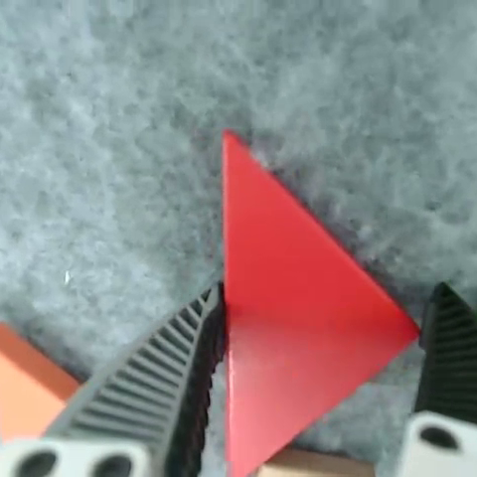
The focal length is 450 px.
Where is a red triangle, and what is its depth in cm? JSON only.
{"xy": [314, 327], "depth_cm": 11.2}
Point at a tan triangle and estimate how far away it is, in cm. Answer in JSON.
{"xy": [30, 388], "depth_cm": 11.2}
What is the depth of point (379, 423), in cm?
13.0
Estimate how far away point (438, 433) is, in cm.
7.4
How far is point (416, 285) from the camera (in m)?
0.116
